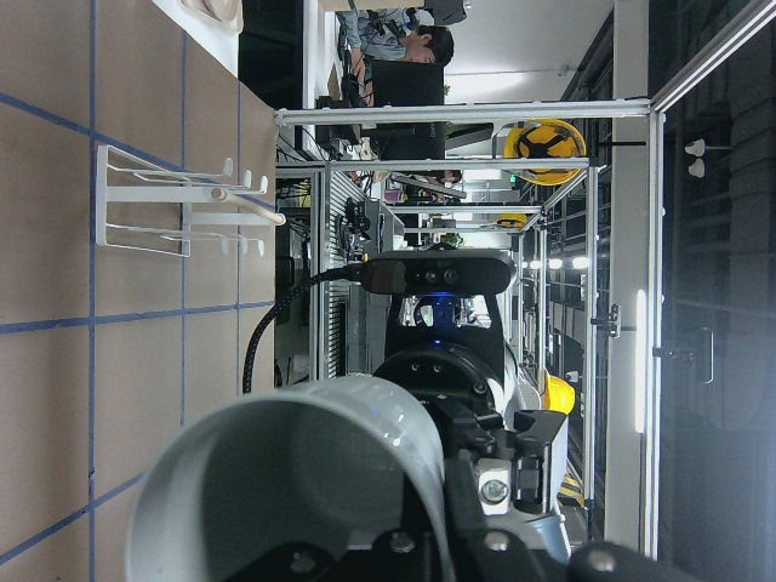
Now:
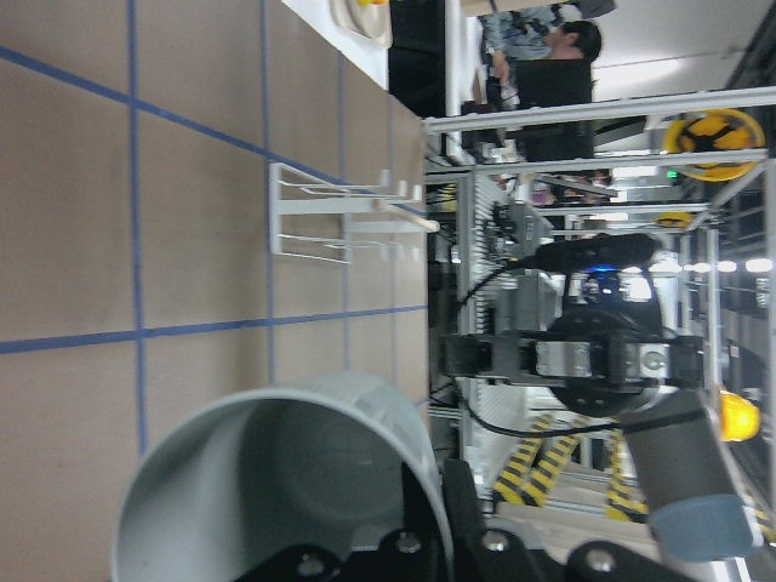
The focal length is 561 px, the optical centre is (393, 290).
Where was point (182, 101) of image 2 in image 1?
out of view
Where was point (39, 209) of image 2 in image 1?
out of view
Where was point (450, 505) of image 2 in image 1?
on the gripper
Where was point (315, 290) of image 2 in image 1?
[147, 285]
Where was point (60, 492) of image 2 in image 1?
out of view
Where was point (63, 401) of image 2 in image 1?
out of view
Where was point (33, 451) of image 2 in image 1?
out of view
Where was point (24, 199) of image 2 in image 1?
out of view
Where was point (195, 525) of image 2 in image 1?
out of view
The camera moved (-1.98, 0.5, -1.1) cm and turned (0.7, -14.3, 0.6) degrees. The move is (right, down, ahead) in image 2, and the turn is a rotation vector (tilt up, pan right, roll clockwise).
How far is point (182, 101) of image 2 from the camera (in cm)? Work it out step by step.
In image 1: out of view, so can't triangulate
Estimated depth ≈ 57.8 cm
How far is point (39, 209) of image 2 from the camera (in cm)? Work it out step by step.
In image 1: out of view, so can't triangulate
Estimated depth ≈ 44.7 cm
